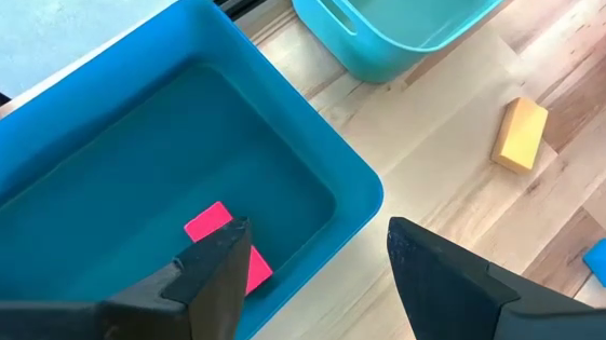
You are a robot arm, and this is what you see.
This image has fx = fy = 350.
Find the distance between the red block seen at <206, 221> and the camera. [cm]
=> 23.1 cm
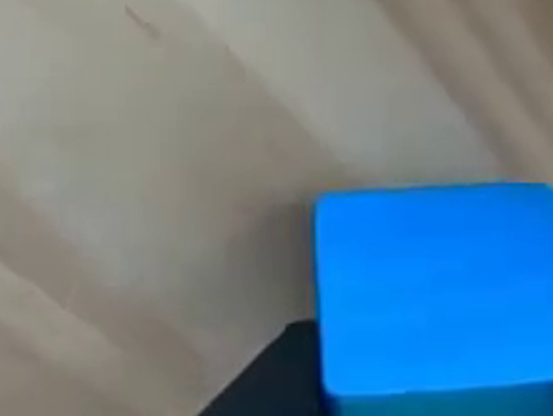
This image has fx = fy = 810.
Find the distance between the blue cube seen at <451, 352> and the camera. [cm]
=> 8.3 cm
